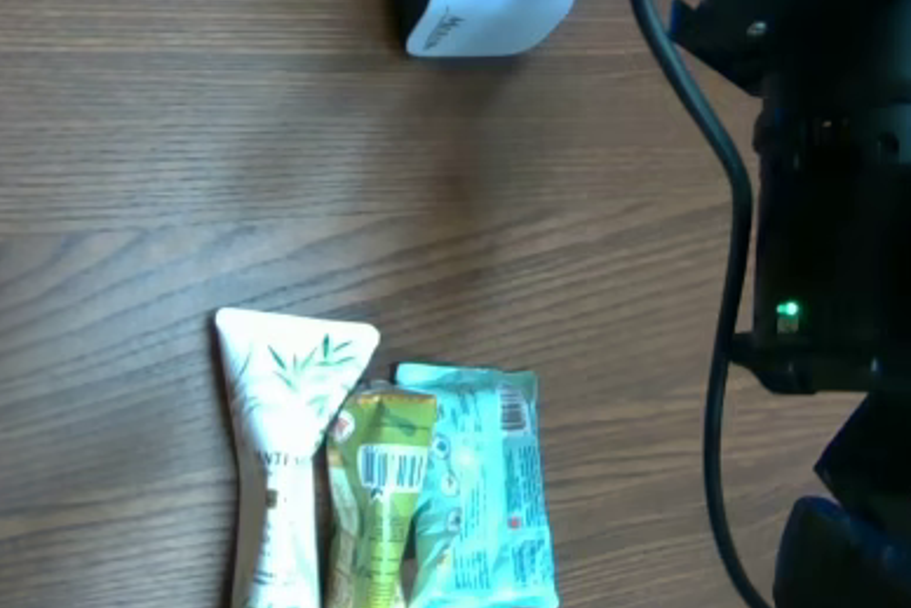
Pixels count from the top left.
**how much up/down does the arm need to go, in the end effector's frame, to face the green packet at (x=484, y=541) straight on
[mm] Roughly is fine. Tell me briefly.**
Around 210 millimetres down, I think.

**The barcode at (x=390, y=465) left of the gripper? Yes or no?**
no

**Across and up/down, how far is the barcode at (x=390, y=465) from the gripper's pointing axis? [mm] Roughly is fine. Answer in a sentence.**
Move the gripper 12 millimetres to the right and 158 millimetres down.

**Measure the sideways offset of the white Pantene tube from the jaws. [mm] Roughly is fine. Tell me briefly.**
Should be 32 millimetres to the left.

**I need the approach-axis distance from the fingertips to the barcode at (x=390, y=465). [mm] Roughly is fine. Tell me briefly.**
Close to 199 millimetres.

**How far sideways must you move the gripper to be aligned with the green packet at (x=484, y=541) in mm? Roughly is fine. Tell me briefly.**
Approximately 59 millimetres to the right.

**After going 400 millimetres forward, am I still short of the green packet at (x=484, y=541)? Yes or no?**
no

